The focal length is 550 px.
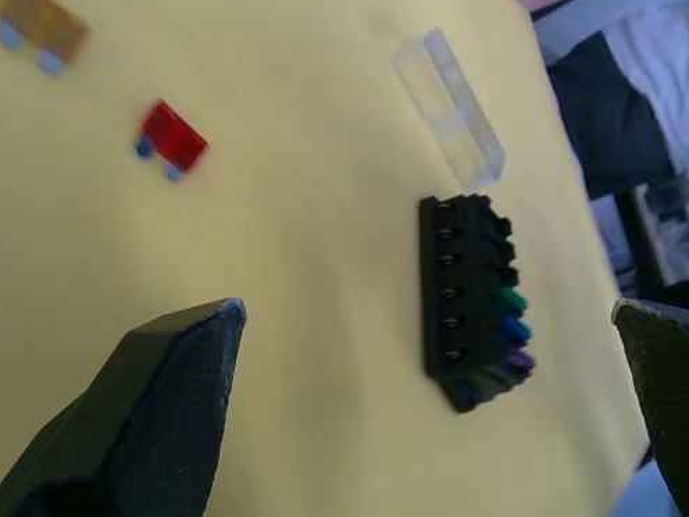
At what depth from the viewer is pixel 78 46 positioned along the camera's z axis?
0.460ft

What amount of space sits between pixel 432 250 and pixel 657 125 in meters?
0.825

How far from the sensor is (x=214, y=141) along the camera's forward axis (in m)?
0.167

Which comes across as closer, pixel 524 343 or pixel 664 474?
pixel 664 474

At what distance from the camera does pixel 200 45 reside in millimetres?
175

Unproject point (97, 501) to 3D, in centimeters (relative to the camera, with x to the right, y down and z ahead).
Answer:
(-2.6, 2.5, 5.7)

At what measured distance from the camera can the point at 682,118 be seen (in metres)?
0.871

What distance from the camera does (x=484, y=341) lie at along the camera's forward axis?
0.214 metres

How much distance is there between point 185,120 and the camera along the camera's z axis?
160 millimetres

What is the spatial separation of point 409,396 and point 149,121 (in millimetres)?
127

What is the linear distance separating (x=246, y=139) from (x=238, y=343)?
9.6 centimetres

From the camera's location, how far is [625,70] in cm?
88.8

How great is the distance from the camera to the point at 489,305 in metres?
0.224

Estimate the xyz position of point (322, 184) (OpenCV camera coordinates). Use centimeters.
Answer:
(-0.8, -2.7, 20.3)

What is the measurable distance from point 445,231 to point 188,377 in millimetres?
188

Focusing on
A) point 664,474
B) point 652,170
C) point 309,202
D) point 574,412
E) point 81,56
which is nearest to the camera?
point 664,474

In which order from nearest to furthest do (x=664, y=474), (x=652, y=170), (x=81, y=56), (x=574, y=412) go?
(x=664, y=474) < (x=81, y=56) < (x=574, y=412) < (x=652, y=170)

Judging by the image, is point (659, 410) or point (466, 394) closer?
point (659, 410)

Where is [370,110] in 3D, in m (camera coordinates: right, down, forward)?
(0.012, -0.068, 0.251)

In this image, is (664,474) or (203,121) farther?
(203,121)

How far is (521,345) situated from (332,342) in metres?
0.094

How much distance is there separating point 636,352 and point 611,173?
34.90 inches

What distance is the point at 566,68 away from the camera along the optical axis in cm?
87.2
